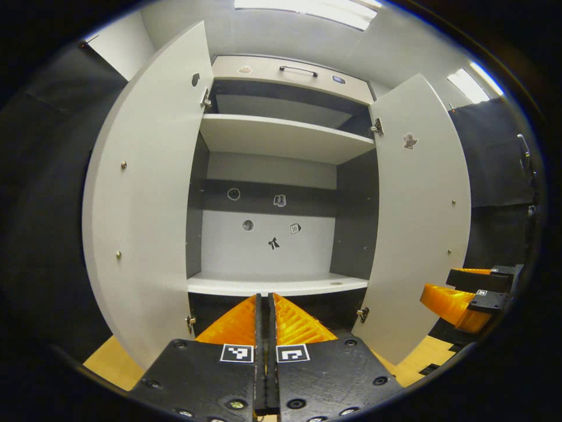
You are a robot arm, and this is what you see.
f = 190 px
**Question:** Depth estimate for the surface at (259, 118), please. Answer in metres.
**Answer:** 0.367 m

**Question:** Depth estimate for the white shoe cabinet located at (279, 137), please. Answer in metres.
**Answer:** 0.453 m

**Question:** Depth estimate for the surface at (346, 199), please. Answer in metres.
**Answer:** 0.612 m

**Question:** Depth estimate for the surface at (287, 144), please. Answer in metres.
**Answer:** 0.499 m

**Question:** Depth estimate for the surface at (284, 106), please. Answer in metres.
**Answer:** 0.502 m

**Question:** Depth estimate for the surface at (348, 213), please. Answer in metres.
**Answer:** 0.599 m

